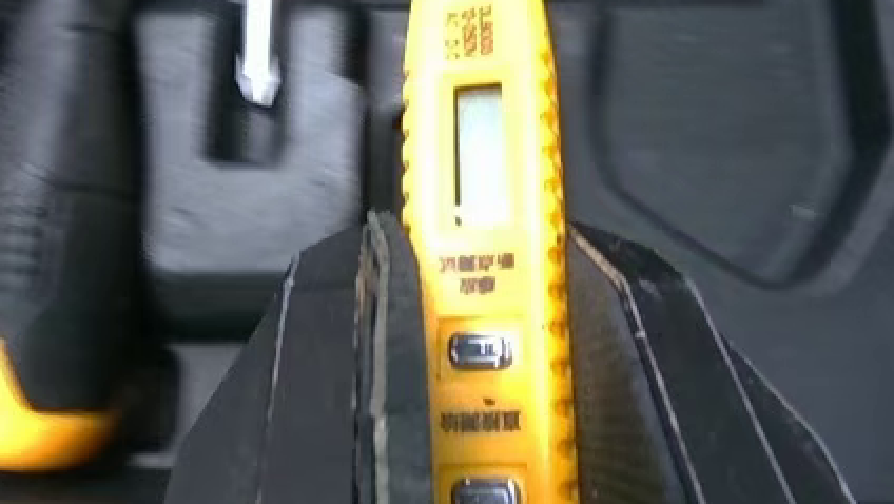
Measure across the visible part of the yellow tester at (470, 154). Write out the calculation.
True size ≈ 1.8 cm
Edge pixels: (402, 159), (562, 149)
Apparent size = √((562 − 402)² + (159 − 149)²) = 160 px
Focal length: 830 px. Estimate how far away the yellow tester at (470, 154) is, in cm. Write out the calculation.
Depth = focal length × true size / apparent size = 830 × 1.8 / 160 = 9.3 cm
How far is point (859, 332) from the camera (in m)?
0.111
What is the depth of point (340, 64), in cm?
11.6
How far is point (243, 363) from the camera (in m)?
0.067
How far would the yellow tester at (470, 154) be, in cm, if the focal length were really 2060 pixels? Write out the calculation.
Depth = focal length × true size / apparent size = 2060 × 1.8 / 160 = 23.2 cm
